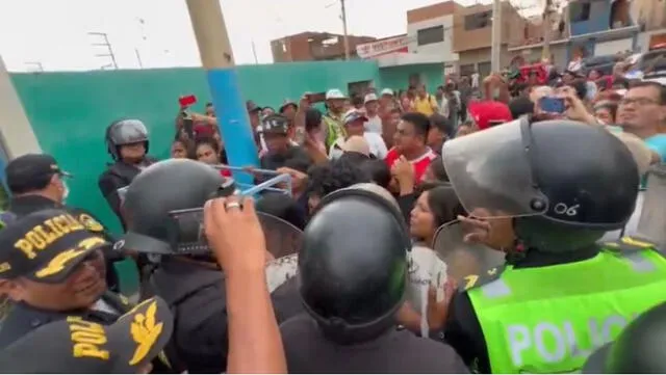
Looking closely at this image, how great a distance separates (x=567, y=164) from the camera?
1133mm

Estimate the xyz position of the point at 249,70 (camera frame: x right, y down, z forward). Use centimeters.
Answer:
(-172, -242, 880)

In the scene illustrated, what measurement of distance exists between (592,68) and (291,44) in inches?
1055

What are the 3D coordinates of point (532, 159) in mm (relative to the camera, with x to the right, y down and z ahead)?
(546, -77, 1172)

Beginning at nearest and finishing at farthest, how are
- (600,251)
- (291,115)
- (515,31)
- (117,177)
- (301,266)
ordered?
1. (301,266)
2. (600,251)
3. (117,177)
4. (291,115)
5. (515,31)

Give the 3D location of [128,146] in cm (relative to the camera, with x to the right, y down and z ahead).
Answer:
(-169, -34, 354)

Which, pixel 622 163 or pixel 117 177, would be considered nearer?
pixel 622 163

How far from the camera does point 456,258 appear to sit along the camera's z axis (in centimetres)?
188

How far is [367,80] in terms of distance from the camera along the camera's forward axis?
1412 cm

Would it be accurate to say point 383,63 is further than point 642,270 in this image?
Yes

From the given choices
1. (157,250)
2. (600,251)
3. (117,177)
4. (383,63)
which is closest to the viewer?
(600,251)

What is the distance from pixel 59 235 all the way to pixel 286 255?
0.78 m

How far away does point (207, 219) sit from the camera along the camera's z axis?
1035mm

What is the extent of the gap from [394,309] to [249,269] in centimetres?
35

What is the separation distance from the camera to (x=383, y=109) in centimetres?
641

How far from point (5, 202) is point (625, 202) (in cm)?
417

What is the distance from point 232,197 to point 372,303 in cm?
43

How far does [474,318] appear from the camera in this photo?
1.12m

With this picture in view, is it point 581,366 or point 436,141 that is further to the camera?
point 436,141

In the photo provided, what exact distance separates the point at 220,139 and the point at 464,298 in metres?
3.90

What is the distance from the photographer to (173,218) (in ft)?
4.96

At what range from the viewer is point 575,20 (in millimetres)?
25000

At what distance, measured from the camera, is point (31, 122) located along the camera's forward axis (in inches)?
165
